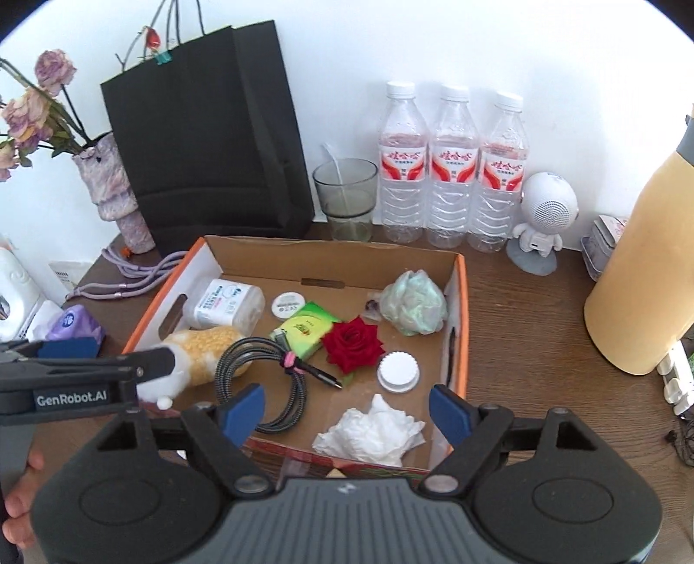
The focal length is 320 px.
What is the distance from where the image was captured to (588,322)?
32.2 centimetres

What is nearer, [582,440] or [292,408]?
[582,440]

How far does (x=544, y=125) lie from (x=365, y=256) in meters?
0.293

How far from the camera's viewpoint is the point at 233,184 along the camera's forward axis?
1.164ft

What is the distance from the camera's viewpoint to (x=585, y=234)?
1.305ft

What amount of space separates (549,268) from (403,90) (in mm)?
307

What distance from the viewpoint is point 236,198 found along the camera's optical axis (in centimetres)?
37.1

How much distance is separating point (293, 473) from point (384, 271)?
9.35 inches

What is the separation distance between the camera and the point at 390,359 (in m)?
0.312

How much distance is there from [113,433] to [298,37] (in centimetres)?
42.9

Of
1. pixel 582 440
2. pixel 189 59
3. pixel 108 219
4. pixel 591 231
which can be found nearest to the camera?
pixel 582 440

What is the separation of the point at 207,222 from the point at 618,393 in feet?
1.890

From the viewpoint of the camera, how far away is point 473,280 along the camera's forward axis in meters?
0.393

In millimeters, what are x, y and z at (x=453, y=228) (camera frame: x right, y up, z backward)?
(141, 112, -408)

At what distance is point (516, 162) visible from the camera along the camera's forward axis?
0.311m

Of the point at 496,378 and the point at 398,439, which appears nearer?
the point at 398,439

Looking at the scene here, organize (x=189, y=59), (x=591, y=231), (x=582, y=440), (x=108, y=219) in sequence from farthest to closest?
(x=108, y=219) → (x=591, y=231) → (x=189, y=59) → (x=582, y=440)

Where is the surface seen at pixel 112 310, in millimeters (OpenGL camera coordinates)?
(-382, 3, -424)

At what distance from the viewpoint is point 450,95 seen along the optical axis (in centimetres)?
28.9

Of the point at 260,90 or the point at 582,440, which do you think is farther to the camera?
the point at 260,90

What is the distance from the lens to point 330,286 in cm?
40.2

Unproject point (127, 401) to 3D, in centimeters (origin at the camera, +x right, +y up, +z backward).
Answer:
(-10.9, -4.4, -12.8)

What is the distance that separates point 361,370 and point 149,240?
1.503 ft
